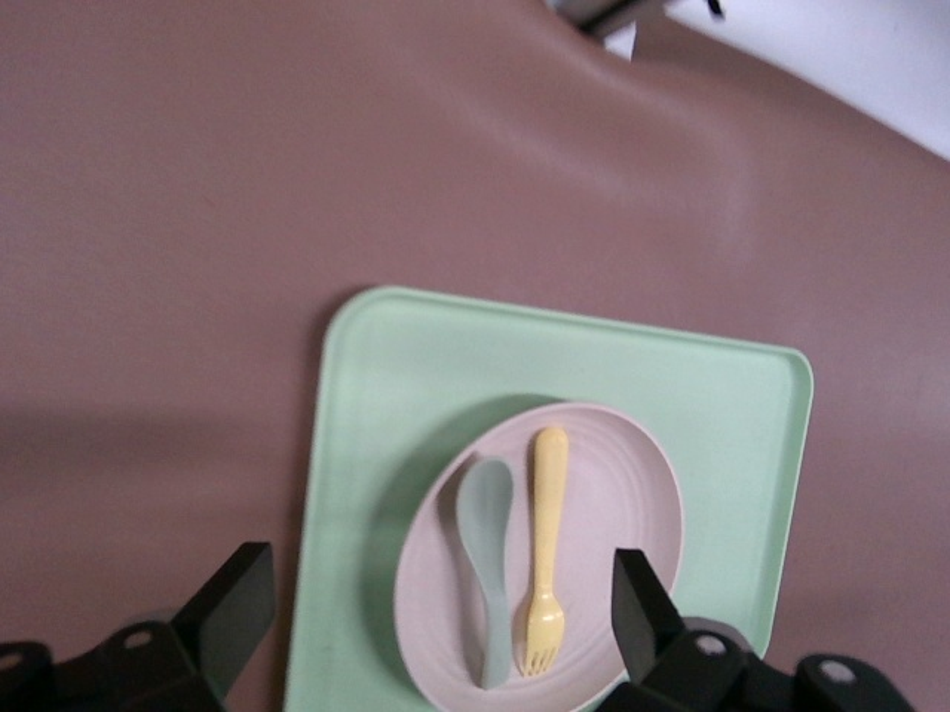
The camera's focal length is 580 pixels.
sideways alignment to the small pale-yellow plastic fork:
5 cm right.
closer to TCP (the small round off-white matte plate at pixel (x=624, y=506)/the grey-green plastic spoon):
The grey-green plastic spoon.
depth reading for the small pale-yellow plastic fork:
33 cm.
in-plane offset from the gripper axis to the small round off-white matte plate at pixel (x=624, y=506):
10 cm right; 4 cm down.
